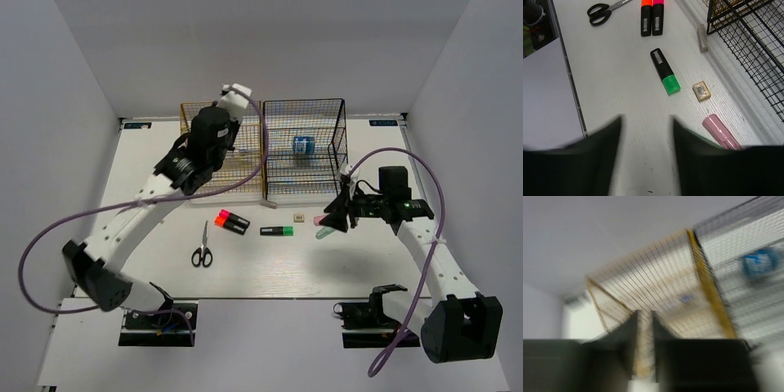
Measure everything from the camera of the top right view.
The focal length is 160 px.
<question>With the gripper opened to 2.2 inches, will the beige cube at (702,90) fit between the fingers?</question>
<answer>yes</answer>
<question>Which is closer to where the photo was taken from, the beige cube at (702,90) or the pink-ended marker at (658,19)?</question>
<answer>the beige cube</answer>
